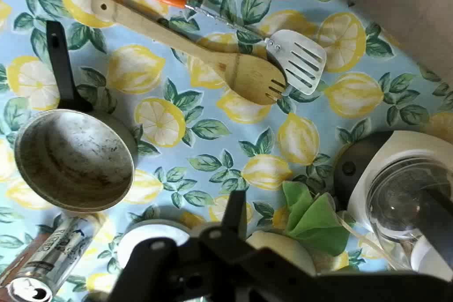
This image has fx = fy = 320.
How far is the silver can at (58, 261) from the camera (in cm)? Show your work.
Real span: about 5.6 cm
Edges: (39, 247), (71, 270)
Apparent span = sqrt((71 - 39)^2 + (270 - 247)^2) = 39 px
Depth = focal length * real span / apparent span = 320 * 5.6 / 39 = 45.9 cm
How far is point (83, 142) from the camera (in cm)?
50.3
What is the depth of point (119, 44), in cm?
44.7
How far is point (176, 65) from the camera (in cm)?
46.3
